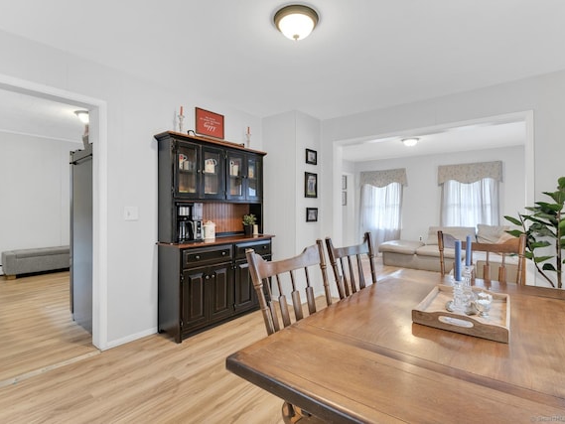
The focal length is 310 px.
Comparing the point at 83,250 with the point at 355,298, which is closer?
the point at 355,298

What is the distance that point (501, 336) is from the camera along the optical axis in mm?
1014

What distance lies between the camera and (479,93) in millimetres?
3152

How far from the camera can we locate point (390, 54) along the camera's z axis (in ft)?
8.13

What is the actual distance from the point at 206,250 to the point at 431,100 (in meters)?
2.91

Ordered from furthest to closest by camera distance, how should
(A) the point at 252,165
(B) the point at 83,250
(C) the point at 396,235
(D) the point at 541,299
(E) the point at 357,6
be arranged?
(C) the point at 396,235 → (A) the point at 252,165 → (B) the point at 83,250 → (E) the point at 357,6 → (D) the point at 541,299

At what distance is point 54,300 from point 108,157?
2560mm

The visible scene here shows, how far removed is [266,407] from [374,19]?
2557 mm

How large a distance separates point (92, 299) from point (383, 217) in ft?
21.9

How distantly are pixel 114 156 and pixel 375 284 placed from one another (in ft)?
7.85

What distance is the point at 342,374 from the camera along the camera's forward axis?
83cm

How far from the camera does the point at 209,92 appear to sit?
3.30m

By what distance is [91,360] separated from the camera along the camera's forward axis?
8.11ft

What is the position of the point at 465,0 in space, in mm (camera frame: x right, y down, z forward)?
(1091, -1264, 1847)

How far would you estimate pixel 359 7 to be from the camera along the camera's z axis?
1904 mm

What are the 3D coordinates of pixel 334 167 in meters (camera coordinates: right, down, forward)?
(0.70, -0.61, 4.19)

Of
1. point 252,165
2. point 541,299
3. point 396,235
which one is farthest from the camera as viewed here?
point 396,235

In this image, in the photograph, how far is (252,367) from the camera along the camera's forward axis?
0.87 m

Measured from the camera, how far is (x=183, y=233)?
3.12 m

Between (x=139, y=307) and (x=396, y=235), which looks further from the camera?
(x=396, y=235)

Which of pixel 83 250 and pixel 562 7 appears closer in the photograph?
pixel 562 7

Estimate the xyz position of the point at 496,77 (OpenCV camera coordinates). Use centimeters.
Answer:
(201, -126, 290)

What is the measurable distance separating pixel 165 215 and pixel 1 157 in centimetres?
439
